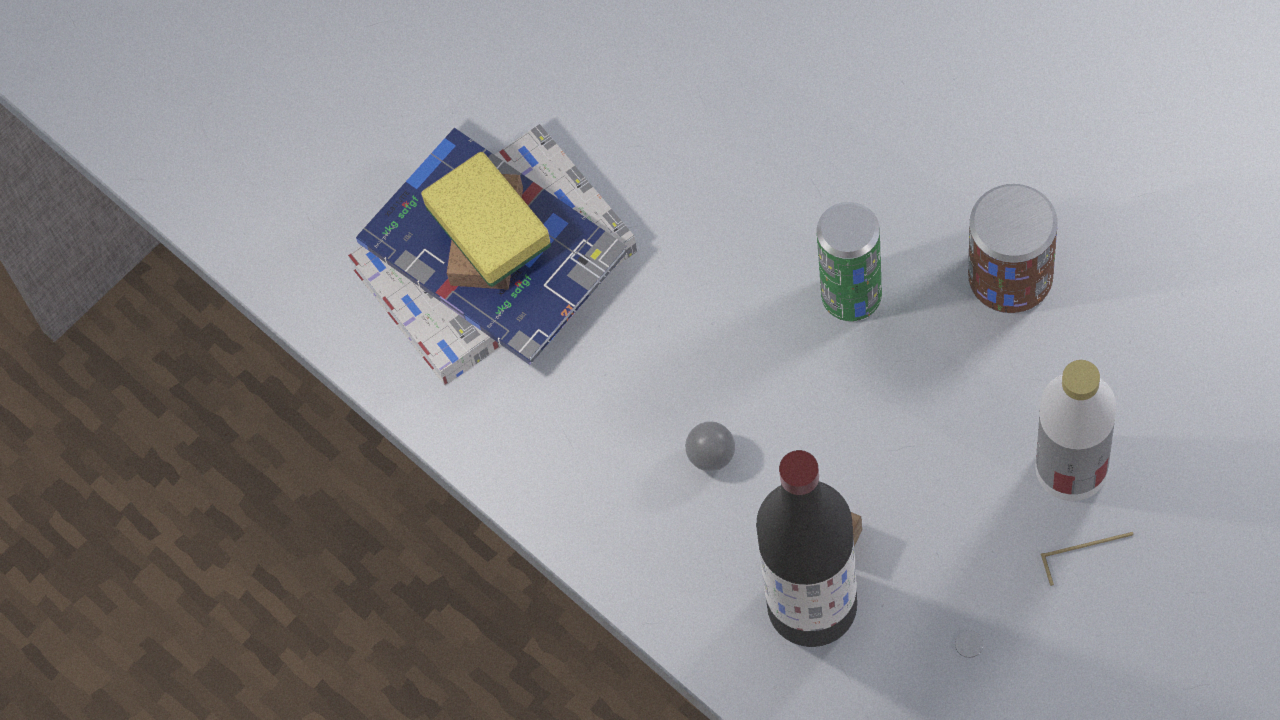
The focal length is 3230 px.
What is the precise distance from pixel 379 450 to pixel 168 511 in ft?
0.836

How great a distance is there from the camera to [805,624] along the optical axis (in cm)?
264.7

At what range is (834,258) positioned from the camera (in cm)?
270.5

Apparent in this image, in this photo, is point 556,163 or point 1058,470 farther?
point 556,163

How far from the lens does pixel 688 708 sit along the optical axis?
141.83 inches

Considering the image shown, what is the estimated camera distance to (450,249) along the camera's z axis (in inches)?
110.27

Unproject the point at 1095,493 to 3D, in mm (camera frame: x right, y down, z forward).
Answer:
(386, 113, 2733)

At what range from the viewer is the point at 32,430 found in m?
3.810

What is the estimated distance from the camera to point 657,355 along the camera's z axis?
9.249ft

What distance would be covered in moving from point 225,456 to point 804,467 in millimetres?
1469

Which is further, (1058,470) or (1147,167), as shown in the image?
(1147,167)

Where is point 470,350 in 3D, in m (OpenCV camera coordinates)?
(-0.147, -0.008, 2.802)

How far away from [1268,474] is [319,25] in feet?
3.141

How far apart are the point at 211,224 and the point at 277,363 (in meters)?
0.921

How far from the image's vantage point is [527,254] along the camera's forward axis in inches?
109.27

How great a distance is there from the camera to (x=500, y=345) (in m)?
2.832
